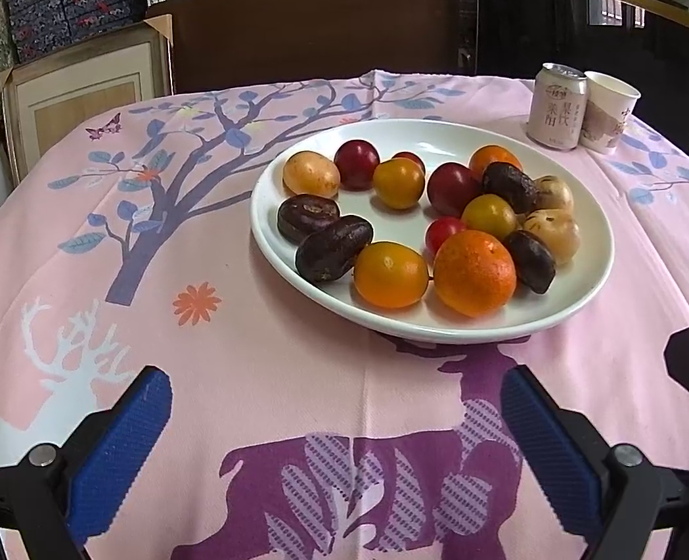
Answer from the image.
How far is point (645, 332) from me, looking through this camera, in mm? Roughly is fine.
213 mm
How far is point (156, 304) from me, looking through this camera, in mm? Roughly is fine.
242 mm
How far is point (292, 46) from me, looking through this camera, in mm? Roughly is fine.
974 mm
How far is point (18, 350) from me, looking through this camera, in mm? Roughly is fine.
199 mm
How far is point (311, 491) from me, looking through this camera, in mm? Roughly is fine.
163 mm
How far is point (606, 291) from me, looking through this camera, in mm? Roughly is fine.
243 mm
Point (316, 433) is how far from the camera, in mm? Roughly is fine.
183 mm
